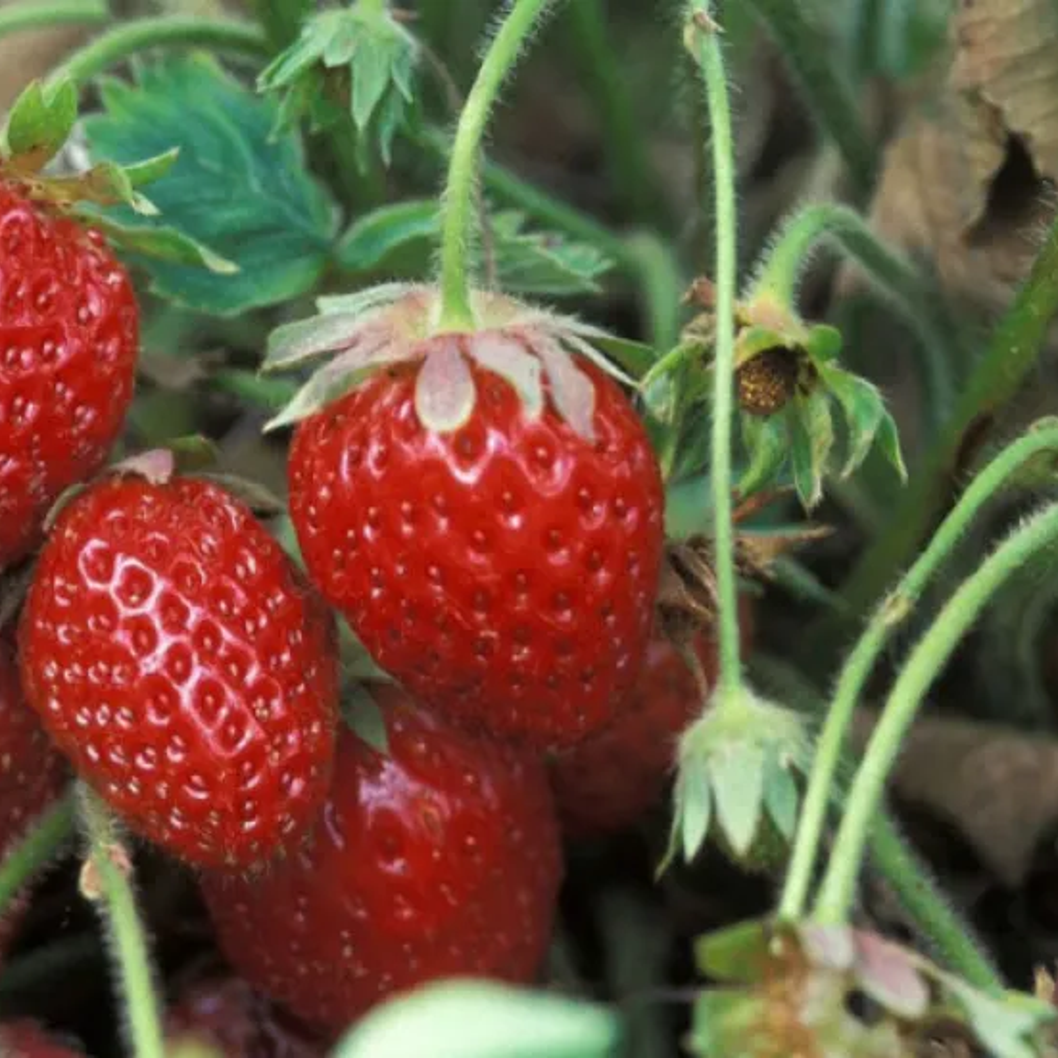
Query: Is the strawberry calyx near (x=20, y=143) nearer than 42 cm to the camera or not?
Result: yes
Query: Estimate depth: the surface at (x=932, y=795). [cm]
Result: Around 29.5 cm.
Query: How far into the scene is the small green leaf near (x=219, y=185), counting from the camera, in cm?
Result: 27.7 cm or so.
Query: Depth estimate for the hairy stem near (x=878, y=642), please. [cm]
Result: Depth: 23.1 cm.
